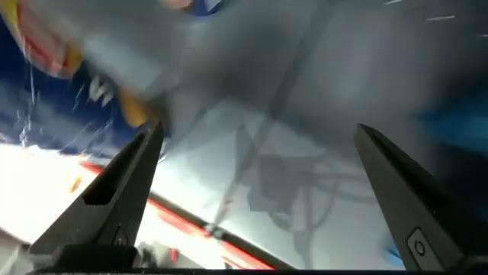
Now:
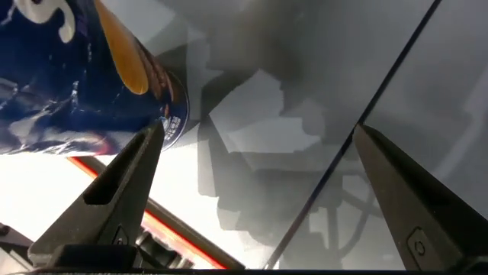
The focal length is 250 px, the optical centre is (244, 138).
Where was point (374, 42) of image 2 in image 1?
[278, 63]
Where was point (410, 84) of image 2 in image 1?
[305, 86]
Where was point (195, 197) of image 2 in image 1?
[167, 179]
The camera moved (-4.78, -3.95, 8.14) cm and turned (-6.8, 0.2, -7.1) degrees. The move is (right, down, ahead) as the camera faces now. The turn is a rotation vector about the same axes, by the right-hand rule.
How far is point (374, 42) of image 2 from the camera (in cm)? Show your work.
In image 1: (278, 63)
Lens distortion: small
Without the rotation = (278, 63) rotated by (6.8, -0.2, 7.1) degrees = (290, 34)
Disparity in x = 290 − 374 = -84 px
Pixels from centre = 290 − 244 = 46 px
Depth = (focal length × move right − pixels from centre × move ahead) ÷ disparity = (250 × (-4.78) − 46 × 8.14) ÷ (-84) = (-1195 − 374.44) ÷ (-84) = -1569.44 ÷ (-84) = 18.7 cm
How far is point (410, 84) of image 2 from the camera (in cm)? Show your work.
In image 1: (305, 86)
Lens distortion: small
Without the rotation = (305, 86) rotated by (6.8, -0.2, 7.1) degrees = (314, 63)
Disparity in x = 314 − 410 = -96 px
Pixels from centre = 314 − 244 = 70 px
Depth = (focal length × move right − pixels from centre × move ahead) ÷ disparity = (250 × (-4.78) − 70 × 8.14) ÷ (-96) = (-1195 − 569.8) ÷ (-96) = -1764.8 ÷ (-96) = 18.4 cm
